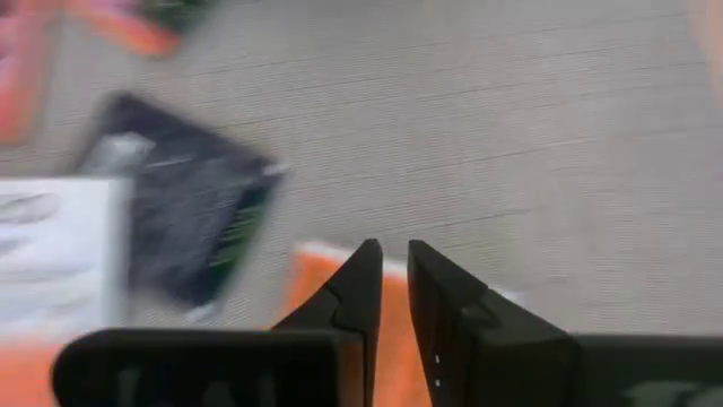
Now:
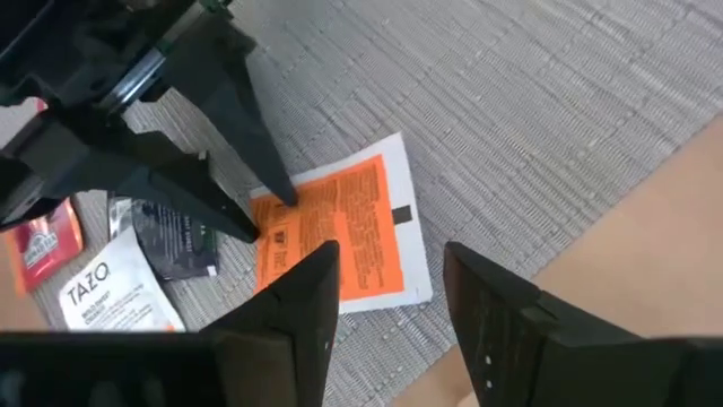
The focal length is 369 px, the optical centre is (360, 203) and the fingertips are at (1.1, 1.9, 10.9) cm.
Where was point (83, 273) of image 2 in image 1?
[7, 185]
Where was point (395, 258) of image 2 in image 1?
out of view
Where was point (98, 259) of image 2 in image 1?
[48, 186]
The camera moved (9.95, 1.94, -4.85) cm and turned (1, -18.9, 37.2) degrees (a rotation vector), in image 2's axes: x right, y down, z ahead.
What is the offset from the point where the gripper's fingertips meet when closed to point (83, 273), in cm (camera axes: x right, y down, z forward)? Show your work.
Same point in image 1: (7, 185)
Lens distortion: small
Corrected for the turn = (7, 185) rotated by (-1, 18.9, -37.2) degrees = (230, 336)
Shift in x = 230 - 83 = 147 px
Pixels from centre = 230 - 360 = -130 px
Depth = (focal length * move right - pixels from centre * move ahead) / shift = (369 * 9.95 - (-130) * (-4.85)) / 147 = (3671.55 - 630.5) / 147 = 3041.05 / 147 = 20.7 cm
Right of the camera ≈ -15.8 cm
Down from the camera ≈ 4.0 cm
From the fingertips = (right, down, depth) - fingertips = (-15.8, 4.0, 20.7) - (1.1, 1.9, 10.9) = (-16.9, 2.1, 9.8) cm
Between the fingers? no
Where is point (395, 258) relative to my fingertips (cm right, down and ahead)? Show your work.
Same point in image 1: out of view, so can't triangulate
Estimated depth ≈ 14.5 cm
Right of the camera = (x - centre x) * depth / focal length = (395 - 360) * 14.5 / 369 = 1.4 cm
Down from the camera = (y - centre y) * depth / focal length = (258 - 203) * 14.5 / 369 = 2.2 cm
From the fingertips = (right, down, depth) - fingertips = (1.4, 2.2, 14.5) - (1.1, 1.9, 10.9) = (0.3, 0.3, 3.6) cm
Between the fingers? no
